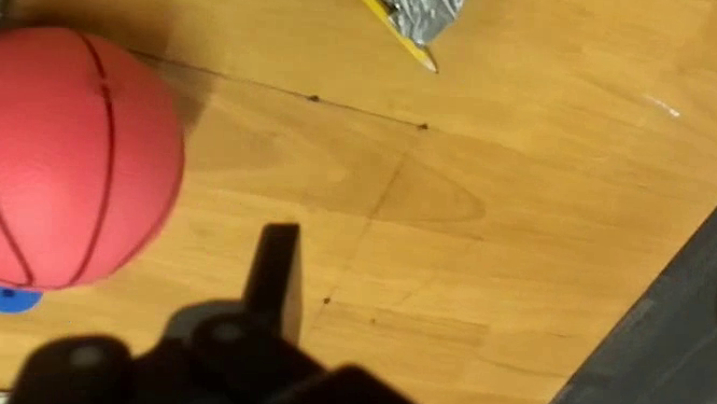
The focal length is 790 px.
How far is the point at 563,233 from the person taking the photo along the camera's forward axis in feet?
1.762

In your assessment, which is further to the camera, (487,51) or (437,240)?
(437,240)

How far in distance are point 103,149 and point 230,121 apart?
116 mm

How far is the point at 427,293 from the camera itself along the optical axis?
1.837 feet

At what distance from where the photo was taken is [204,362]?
11.0cm

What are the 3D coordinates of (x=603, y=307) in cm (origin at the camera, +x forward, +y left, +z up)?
(59.7, -18.3, -7.8)

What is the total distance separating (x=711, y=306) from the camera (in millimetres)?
1841

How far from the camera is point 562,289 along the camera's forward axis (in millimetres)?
577

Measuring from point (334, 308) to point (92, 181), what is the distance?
0.852 ft

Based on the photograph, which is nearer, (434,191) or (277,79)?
(277,79)

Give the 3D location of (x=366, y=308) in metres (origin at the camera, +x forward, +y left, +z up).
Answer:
(0.561, -0.006, -0.074)

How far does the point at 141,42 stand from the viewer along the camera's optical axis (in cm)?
39.8

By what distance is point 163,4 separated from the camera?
385 mm

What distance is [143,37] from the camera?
396mm

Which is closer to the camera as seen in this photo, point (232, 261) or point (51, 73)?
point (51, 73)

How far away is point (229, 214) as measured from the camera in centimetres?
48.5

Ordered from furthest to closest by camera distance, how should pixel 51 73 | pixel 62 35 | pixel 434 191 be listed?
pixel 434 191
pixel 62 35
pixel 51 73

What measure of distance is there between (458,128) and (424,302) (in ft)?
0.500

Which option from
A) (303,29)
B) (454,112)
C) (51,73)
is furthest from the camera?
(454,112)

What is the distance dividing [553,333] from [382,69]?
285 mm

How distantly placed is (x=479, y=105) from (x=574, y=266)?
6.68 inches

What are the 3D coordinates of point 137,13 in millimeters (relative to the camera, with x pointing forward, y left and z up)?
(386, 110, 93)

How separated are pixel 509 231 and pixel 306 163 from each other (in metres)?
0.152
